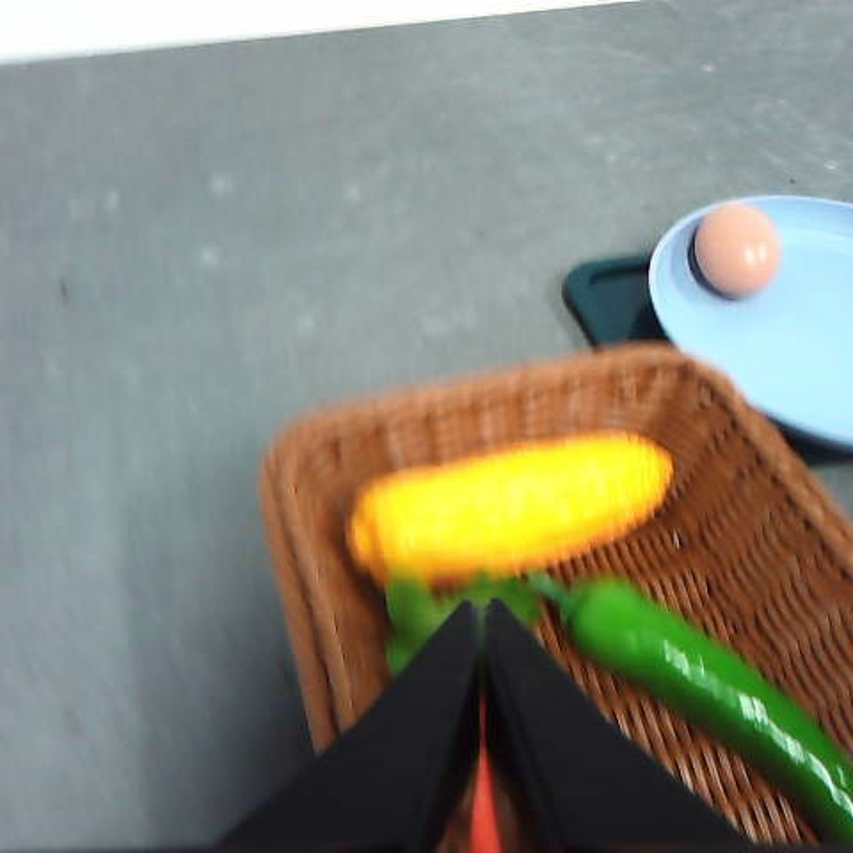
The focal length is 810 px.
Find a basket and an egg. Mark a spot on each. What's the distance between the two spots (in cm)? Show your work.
Basket: pixel (789, 535), depth ≈ 30.6 cm
Egg: pixel (736, 247), depth ≈ 45.0 cm
Difference across the image ≈ 14.2 cm
Depth difference = 45.0 - 30.6 = 14.4 cm
Distance = √(difference across the image² + depth difference²) = √(14.2² + 14.4²) = 20.2 cm
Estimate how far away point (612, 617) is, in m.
0.285
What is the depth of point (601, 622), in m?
0.285
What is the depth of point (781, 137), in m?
0.609
